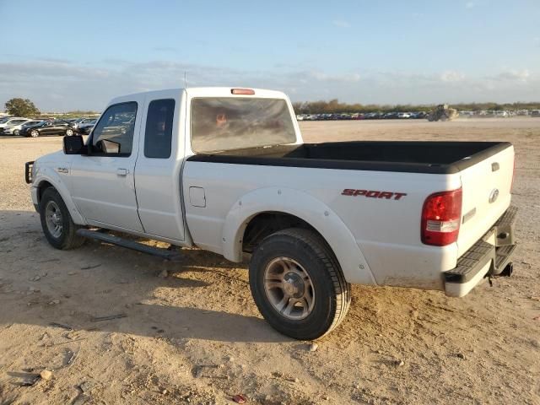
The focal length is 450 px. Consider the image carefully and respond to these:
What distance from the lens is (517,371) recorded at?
3.12m

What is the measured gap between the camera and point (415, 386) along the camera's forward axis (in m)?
3.01

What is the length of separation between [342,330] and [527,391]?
1.39 metres

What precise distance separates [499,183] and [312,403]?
2.37 meters

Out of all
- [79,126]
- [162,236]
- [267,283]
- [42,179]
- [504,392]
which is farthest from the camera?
[79,126]

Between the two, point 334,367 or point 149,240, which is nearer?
point 334,367

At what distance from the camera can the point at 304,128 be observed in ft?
163

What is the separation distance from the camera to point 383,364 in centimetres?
330

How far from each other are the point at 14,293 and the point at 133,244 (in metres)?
1.29

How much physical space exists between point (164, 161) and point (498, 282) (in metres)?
3.58

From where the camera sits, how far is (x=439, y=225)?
2.87 metres

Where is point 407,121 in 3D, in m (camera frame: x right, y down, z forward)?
(21.02, -12.48, 69.31)

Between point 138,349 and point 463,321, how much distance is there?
2.73 metres

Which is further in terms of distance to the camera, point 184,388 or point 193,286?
point 193,286

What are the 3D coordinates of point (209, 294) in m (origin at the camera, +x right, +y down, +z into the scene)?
(-0.62, 0.94, 4.64)

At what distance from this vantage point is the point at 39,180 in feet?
20.5

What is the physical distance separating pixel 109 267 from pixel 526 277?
469 cm

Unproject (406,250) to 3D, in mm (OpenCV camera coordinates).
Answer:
(908, 318, 3014)

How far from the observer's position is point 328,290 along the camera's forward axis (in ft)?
11.0

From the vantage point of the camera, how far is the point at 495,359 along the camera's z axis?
10.7ft

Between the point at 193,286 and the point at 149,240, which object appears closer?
the point at 193,286

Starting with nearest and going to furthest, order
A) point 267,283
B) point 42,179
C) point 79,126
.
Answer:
point 267,283
point 42,179
point 79,126

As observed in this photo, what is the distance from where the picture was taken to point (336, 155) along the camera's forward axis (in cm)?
546
